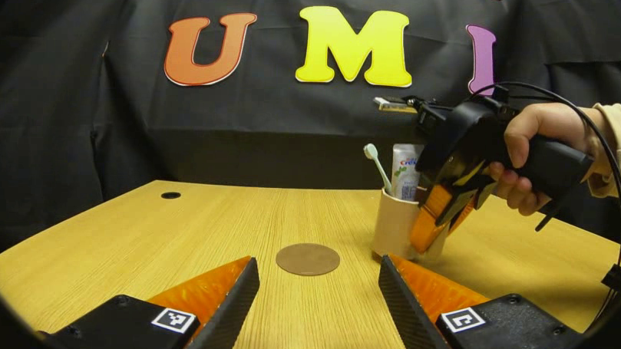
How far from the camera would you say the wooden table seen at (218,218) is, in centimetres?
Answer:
~45.0 cm
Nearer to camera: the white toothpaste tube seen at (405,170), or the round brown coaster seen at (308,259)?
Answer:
the white toothpaste tube
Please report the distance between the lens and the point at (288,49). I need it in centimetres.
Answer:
~61.4 cm
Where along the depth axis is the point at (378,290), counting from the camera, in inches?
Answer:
~10.3 in
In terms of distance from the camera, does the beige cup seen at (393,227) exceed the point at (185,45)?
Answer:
no
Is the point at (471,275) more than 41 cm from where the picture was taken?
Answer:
no
